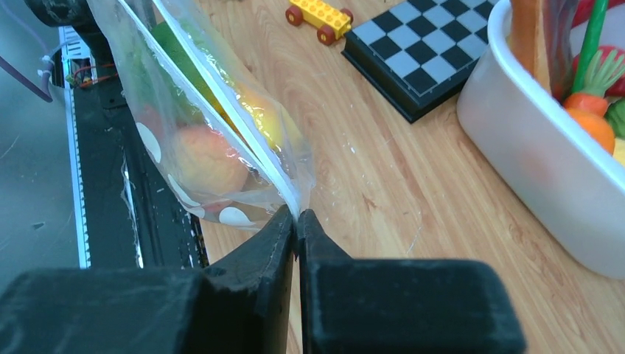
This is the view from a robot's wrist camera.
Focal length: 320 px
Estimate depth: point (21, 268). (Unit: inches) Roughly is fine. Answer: approx. 14 in
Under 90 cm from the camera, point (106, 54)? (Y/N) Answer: Y
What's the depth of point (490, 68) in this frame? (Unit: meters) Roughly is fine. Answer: approx. 0.34 m
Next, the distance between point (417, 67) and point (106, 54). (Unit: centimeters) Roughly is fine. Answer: approx. 43 cm
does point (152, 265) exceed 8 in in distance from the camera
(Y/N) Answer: Y
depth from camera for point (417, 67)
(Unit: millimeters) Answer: approx. 430 mm
